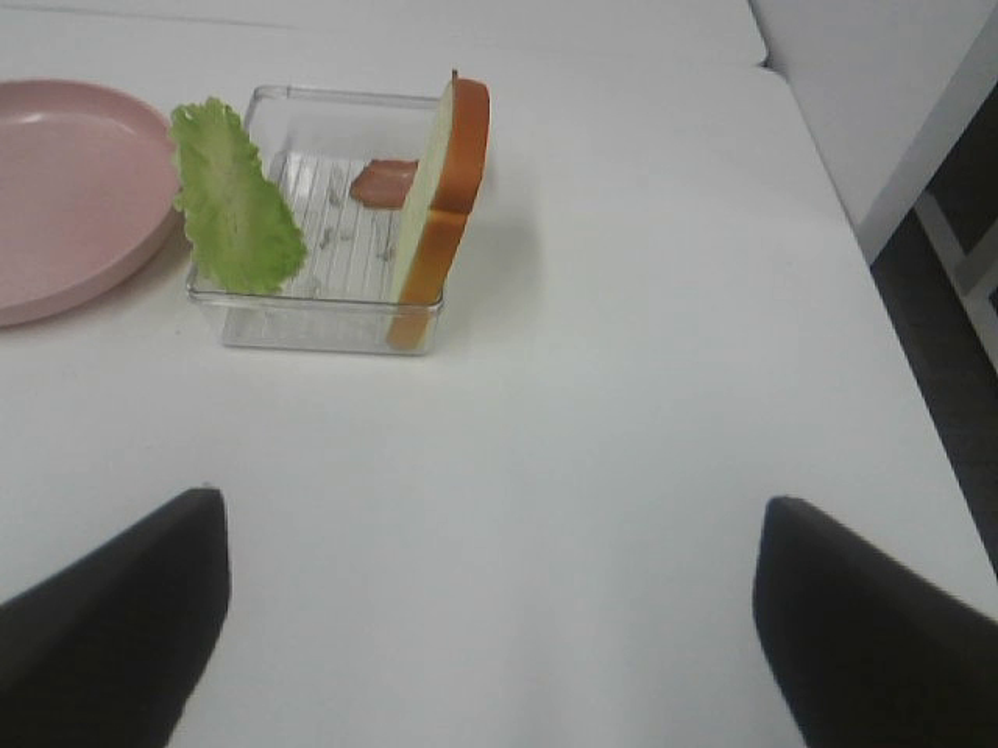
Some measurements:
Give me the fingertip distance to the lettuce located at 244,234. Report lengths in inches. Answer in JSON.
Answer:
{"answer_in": 14.9}
